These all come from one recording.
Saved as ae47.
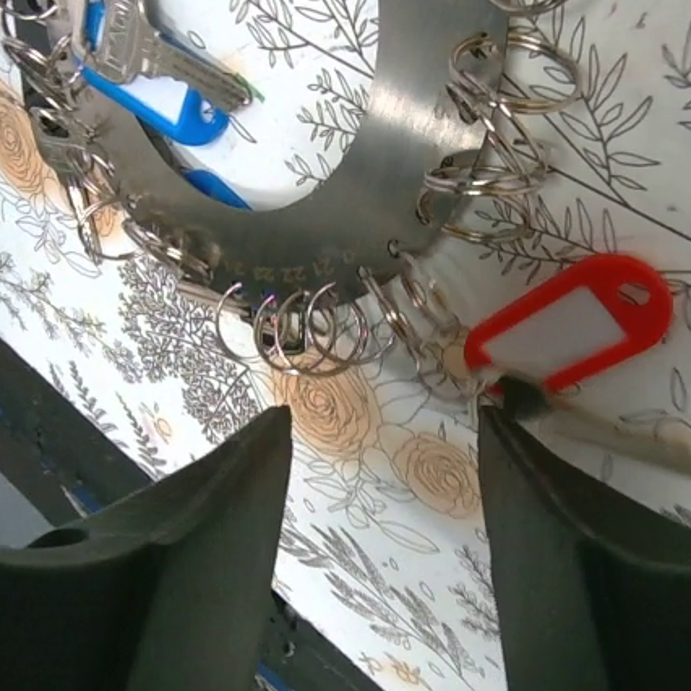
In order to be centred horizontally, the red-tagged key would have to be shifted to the left.
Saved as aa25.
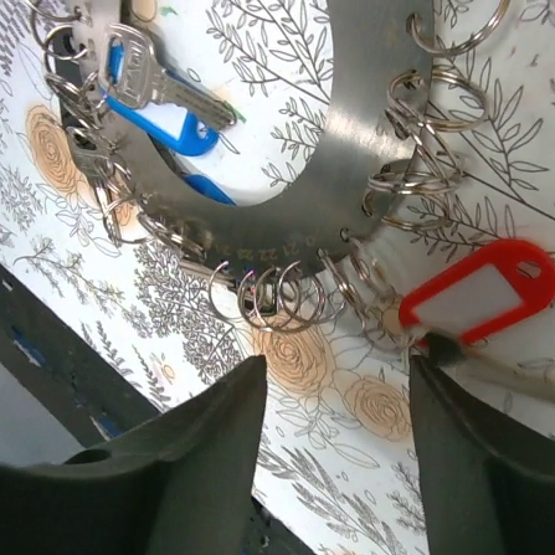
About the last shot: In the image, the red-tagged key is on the right.
